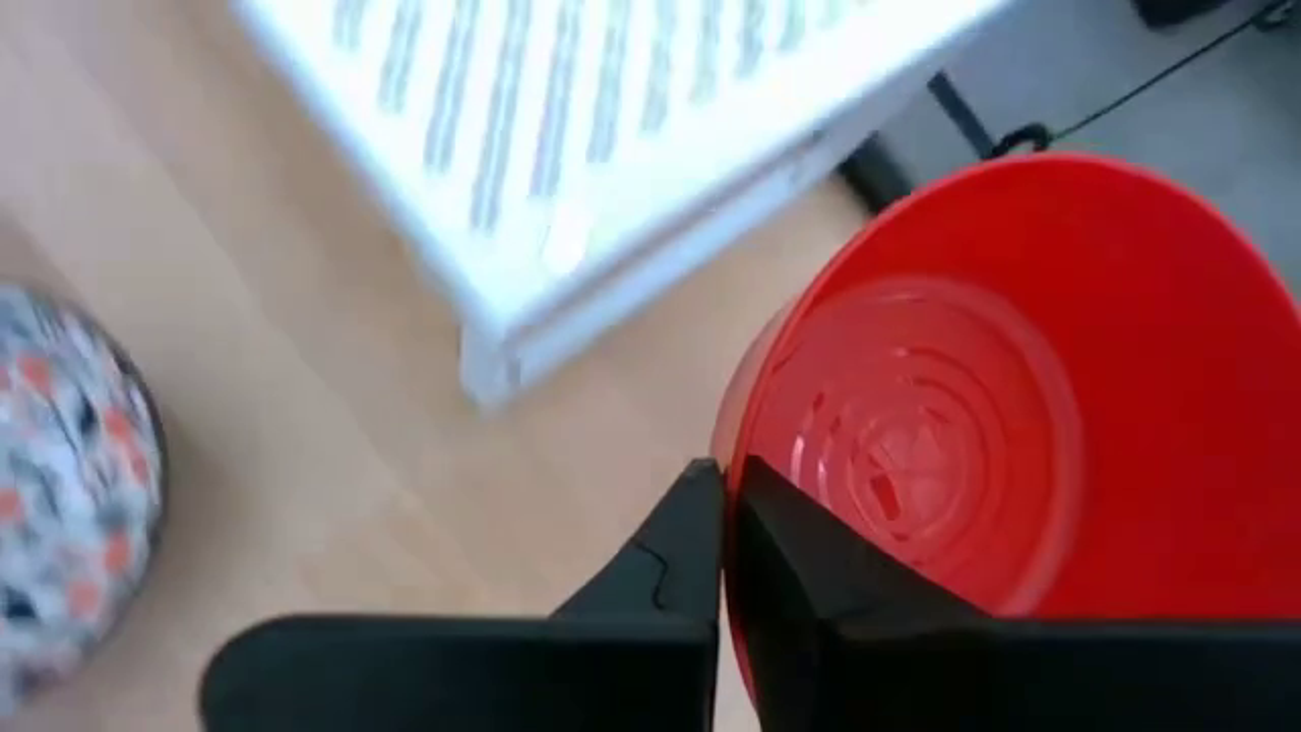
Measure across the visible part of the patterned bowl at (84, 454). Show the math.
Actual size ≈ 9.7 cm
Opposite edges: (83, 314), (83, 661)
Size in the image = 661 − 314 = 347 px
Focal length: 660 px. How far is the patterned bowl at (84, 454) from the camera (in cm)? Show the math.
Depth = focal length × actual size ÷ size in the image = 660 × 9.7 ÷ 347 = 18.4 cm
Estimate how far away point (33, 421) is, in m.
0.180
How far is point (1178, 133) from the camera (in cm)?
173.1
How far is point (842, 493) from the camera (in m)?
0.139
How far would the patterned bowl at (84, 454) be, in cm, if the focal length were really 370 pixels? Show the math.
Depth = focal length × actual size ÷ size in the image = 370 × 9.7 ÷ 347 = 10.3 cm
